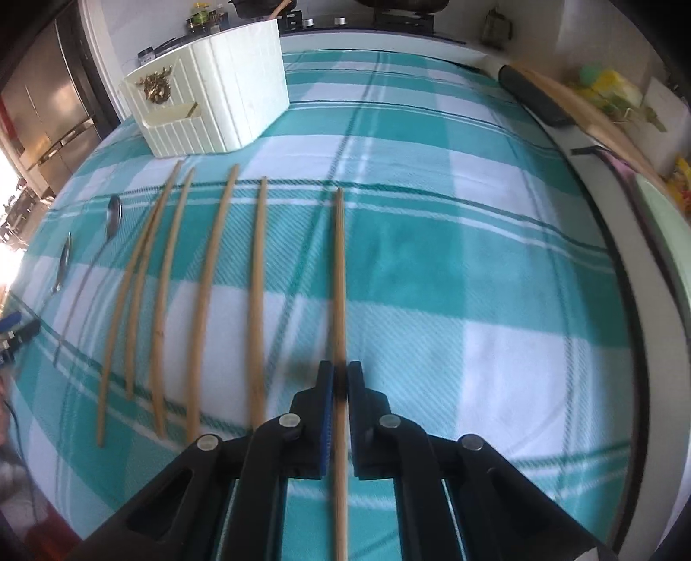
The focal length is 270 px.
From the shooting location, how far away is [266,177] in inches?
7.65

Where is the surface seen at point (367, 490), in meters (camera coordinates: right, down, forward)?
(0.013, 0.090, 0.101)

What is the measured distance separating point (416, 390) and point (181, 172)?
0.919ft

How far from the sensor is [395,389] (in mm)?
123

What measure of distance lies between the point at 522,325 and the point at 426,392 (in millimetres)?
74

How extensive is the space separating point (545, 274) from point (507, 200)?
7.1cm

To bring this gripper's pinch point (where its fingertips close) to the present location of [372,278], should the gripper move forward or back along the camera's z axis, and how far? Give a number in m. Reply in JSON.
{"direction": "forward", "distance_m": 0.021}

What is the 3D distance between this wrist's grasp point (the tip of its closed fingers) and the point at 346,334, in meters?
0.019

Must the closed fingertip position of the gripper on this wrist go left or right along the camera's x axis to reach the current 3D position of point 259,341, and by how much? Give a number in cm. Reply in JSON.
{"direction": "left", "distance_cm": 4.4}

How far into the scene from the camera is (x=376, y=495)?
99 mm

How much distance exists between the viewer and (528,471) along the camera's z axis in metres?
0.094

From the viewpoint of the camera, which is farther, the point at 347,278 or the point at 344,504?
the point at 347,278

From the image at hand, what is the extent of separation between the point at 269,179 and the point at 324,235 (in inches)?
3.12

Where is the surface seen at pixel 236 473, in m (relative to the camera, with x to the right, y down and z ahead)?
(-0.030, 0.051, 0.061)

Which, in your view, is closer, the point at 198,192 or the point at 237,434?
the point at 237,434

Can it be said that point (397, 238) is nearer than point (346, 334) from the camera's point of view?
No

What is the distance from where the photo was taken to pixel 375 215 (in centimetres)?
17.1

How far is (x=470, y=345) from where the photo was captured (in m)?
0.130

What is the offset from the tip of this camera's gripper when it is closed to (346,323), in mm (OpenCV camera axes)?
(2, -24, 10)

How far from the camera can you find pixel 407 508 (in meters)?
0.044

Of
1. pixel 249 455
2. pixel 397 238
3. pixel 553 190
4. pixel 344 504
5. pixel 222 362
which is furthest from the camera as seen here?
pixel 553 190

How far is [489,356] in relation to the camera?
12.6cm

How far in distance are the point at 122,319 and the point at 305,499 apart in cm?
16.8

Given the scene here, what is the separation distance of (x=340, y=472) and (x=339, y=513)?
0.022m

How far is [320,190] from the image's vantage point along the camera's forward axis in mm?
185

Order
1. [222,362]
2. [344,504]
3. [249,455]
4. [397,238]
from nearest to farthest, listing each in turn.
1. [249,455]
2. [344,504]
3. [222,362]
4. [397,238]

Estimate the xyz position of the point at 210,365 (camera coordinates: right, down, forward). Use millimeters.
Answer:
(-71, 37, 130)
